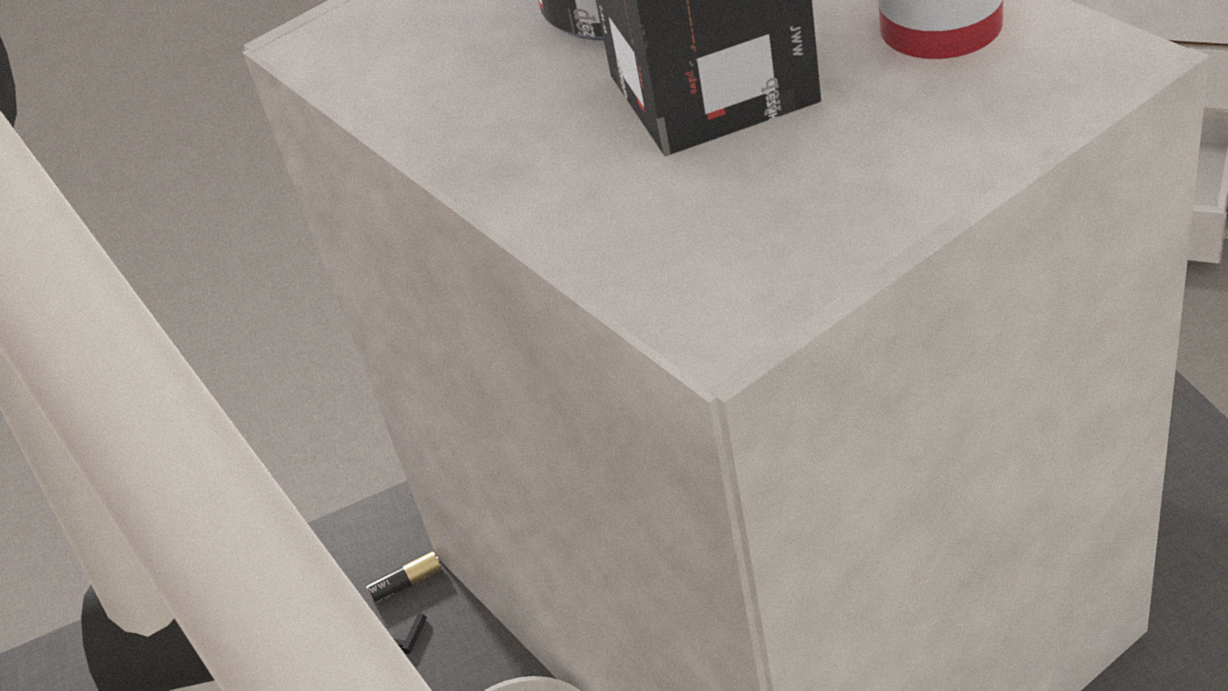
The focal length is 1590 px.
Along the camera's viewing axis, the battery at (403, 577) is 3.5 ft out.
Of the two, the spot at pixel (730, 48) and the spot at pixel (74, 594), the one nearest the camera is the spot at pixel (730, 48).
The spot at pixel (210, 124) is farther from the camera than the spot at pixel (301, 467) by 2.3 ft.
